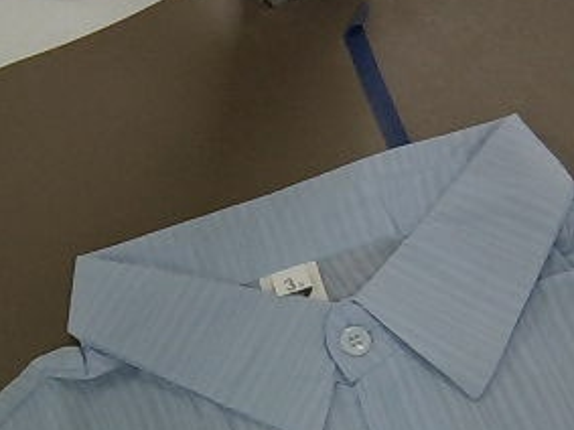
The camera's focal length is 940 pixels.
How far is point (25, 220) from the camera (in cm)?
45.2
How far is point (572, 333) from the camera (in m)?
0.37
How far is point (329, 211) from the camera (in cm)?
41.3
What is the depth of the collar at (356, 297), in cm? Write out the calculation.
Real size ~ 18.1 cm
Endpoints: (133, 364), (554, 238)
Size in the image = sqrt((554 - 133)**2 + (364 - 238)**2) = 439 px
Depth = focal length * real size / size in the image = 940 * 18.1 / 439 = 38.8 cm
